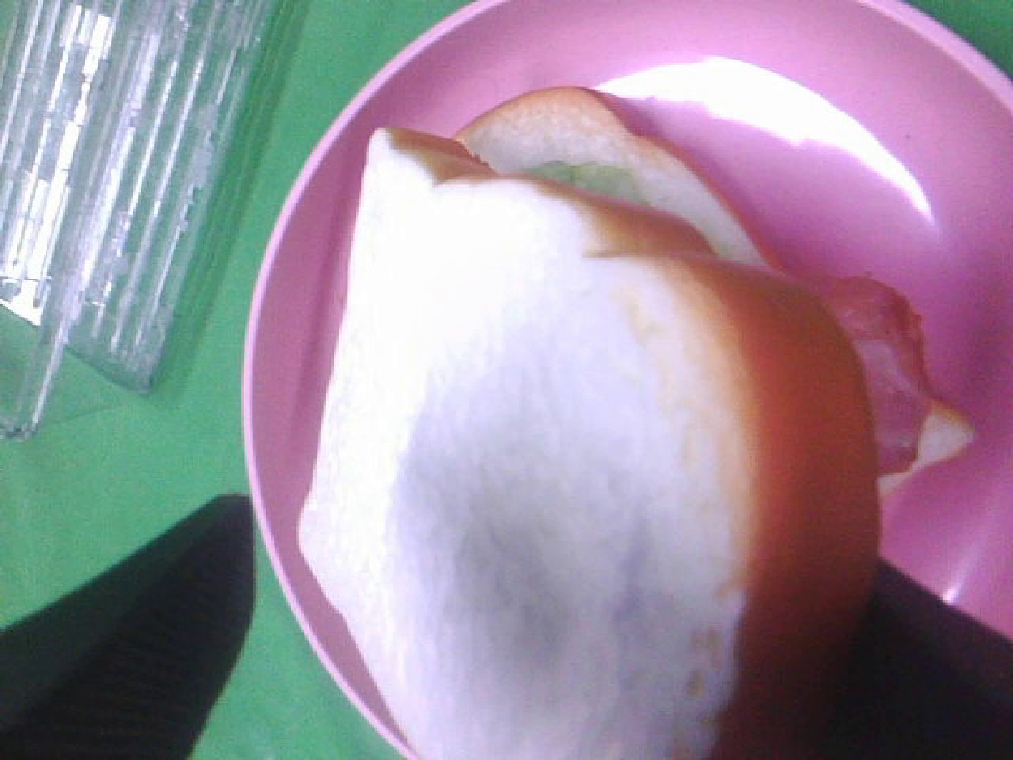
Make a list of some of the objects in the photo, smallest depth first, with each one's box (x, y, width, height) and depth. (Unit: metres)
1. pink plate: [244, 0, 769, 750], 0.176 m
2. clear plastic container: [0, 0, 283, 437], 0.277 m

